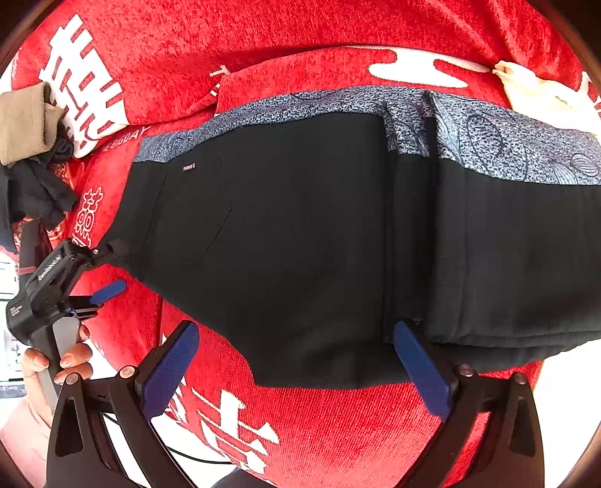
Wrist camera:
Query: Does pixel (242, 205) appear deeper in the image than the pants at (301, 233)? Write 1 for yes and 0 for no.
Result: 1
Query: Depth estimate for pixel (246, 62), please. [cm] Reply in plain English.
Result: Looking through the camera, pixel (246, 62) is about 20.2 cm away.
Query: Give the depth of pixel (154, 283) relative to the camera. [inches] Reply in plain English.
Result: Along the camera's viewing axis, pixel (154, 283) is 8.3 in out.
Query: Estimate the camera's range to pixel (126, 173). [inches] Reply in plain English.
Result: Relative to the camera, pixel (126, 173) sits at a depth of 12.0 in.
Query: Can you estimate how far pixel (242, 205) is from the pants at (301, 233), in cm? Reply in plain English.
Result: The vector from the pants at (301, 233) to pixel (242, 205) has a length of 5.6 cm.
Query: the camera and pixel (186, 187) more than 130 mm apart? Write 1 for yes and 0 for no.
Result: 1
